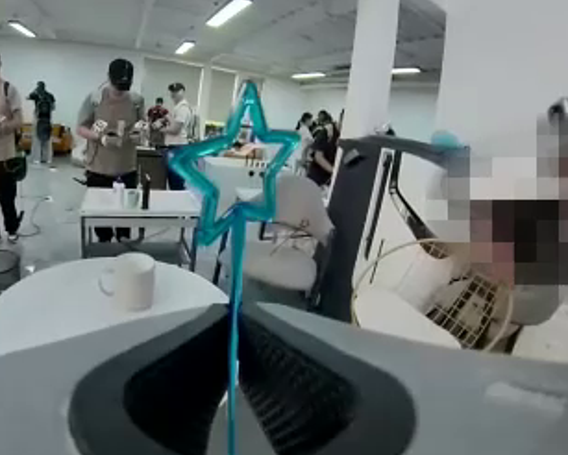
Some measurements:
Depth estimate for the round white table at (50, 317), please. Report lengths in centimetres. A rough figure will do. 43 centimetres, roughly.
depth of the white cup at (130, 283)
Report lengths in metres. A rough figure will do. I'd say 0.49 metres.
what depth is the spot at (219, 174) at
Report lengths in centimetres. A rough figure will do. It's roughly 398 centimetres from the lens.
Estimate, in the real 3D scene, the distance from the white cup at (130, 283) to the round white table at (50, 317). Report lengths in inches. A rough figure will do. Approximately 7 inches.
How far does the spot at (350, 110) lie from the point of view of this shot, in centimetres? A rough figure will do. About 200 centimetres.
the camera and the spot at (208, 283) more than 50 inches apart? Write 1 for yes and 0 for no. 0
